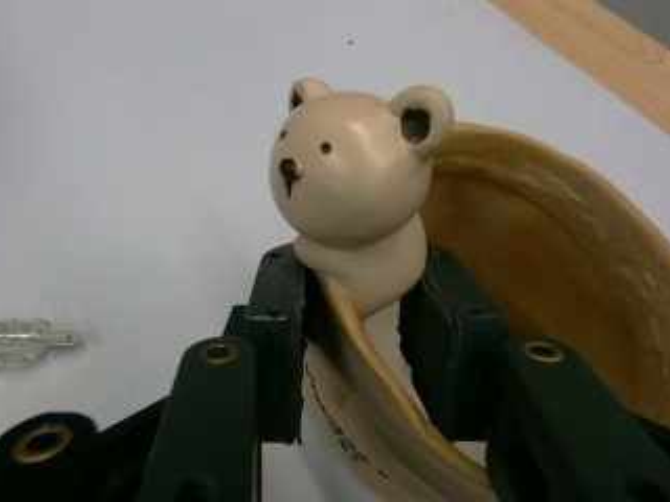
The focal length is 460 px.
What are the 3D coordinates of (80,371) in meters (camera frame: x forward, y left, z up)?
(0.146, 0.084, -0.040)

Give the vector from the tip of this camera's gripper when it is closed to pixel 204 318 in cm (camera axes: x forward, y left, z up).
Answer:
(4.6, 5.0, -1.8)

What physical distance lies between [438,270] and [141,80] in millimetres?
195

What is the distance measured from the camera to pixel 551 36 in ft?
0.953

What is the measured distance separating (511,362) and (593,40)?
0.986 ft

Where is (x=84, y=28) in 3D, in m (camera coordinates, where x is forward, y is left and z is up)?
(0.238, 0.135, 0.120)

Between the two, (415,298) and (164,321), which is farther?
(164,321)

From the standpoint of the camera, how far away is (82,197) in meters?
0.182

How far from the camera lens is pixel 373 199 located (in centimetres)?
7.2

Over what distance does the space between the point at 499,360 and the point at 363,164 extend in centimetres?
3.9

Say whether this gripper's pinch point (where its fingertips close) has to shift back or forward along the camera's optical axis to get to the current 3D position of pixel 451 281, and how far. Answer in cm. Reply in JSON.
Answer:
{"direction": "back", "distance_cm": 2.7}

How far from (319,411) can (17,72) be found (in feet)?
0.723

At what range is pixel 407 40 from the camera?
249 mm

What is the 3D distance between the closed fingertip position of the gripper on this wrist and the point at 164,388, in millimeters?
78

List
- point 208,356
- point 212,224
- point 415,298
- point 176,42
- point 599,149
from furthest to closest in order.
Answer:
point 176,42, point 599,149, point 212,224, point 415,298, point 208,356

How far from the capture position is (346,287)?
8.5cm

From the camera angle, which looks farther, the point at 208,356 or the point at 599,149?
the point at 599,149

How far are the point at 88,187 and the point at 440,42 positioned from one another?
0.193 meters

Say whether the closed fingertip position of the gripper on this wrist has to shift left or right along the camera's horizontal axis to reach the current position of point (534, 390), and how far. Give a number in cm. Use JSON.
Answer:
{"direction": "right", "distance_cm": 2.3}

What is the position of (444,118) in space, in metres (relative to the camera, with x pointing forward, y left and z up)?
(0.068, -0.016, 0.020)

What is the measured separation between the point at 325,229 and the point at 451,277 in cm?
2.8

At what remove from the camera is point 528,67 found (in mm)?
243

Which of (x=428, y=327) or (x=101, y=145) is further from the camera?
(x=101, y=145)

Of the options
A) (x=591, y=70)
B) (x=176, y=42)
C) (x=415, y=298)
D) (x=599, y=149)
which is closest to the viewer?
(x=415, y=298)

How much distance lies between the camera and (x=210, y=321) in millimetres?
159

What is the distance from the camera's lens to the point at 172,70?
0.225m

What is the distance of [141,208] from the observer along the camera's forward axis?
0.181m
